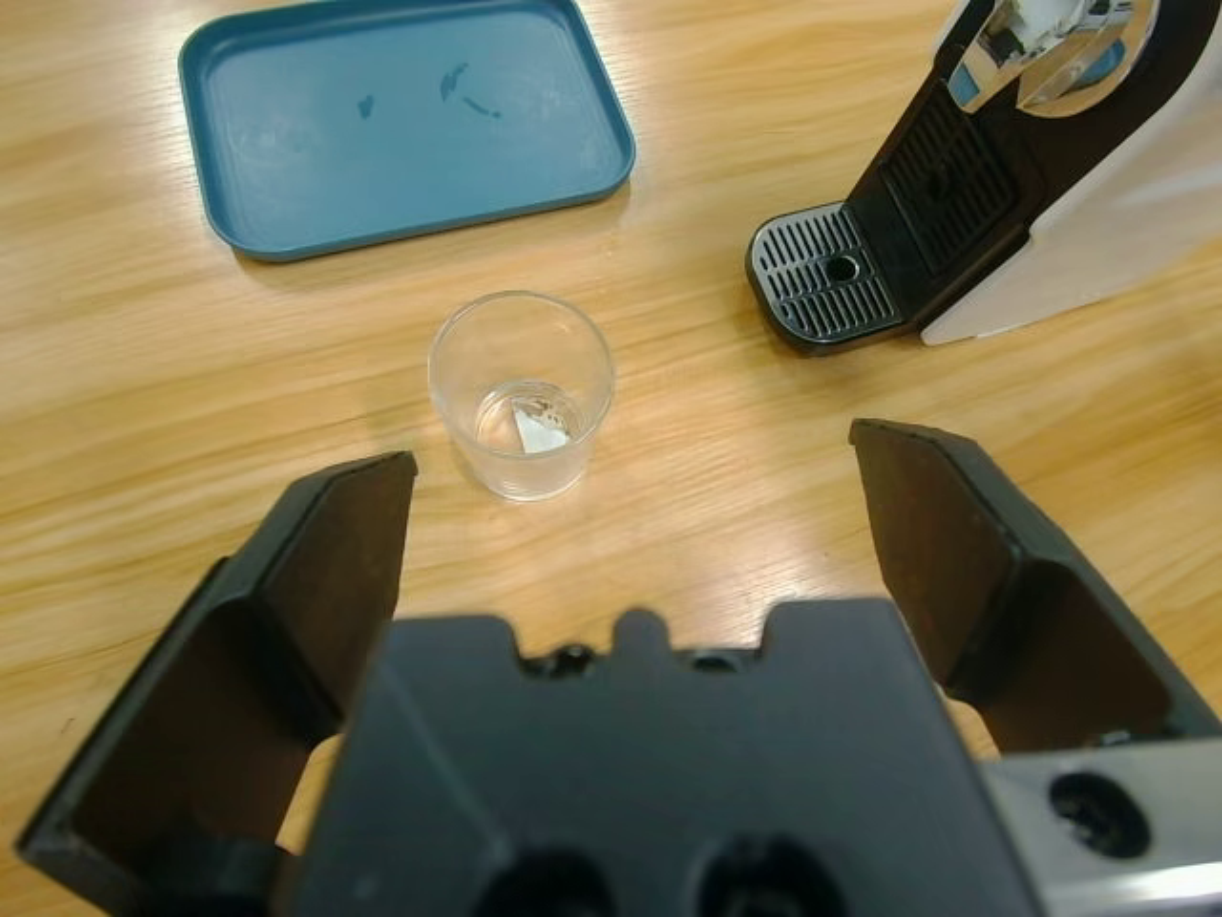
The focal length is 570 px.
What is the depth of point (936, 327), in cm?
32.6
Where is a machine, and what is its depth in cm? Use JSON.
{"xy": [1032, 170], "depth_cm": 22.8}
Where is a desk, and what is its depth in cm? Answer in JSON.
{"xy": [172, 381], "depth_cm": 28.1}
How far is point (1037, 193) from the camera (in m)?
0.230
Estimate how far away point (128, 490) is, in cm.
26.6
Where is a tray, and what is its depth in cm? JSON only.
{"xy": [403, 115], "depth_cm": 33.4}
